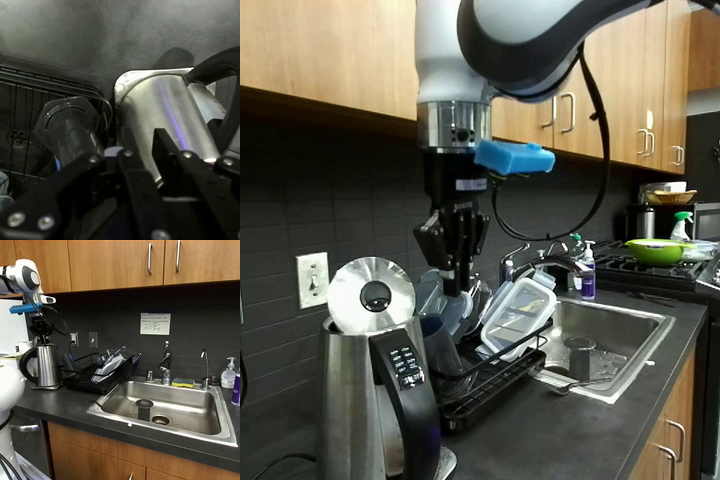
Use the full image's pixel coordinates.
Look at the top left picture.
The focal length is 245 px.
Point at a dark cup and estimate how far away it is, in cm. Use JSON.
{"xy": [70, 123], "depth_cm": 34.2}
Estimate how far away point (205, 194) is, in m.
0.09
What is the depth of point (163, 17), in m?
0.37
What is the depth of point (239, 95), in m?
0.22
